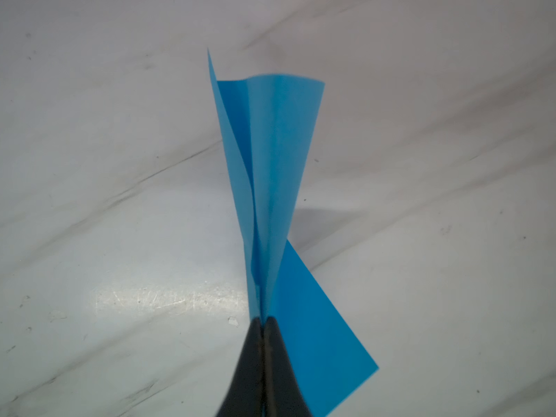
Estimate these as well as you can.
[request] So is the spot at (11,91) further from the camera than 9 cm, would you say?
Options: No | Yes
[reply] Yes
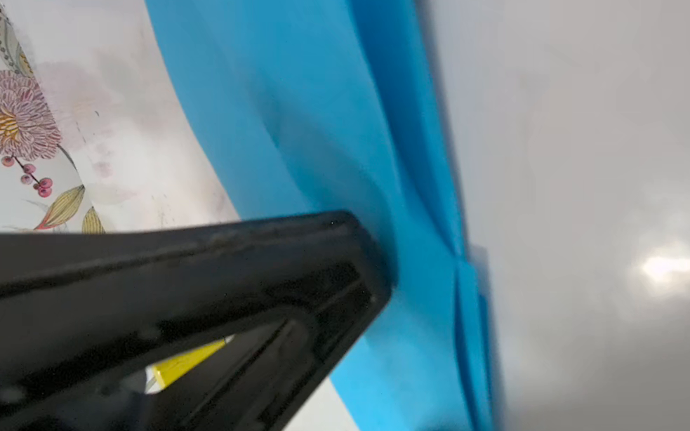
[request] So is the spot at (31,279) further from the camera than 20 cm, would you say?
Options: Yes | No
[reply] No
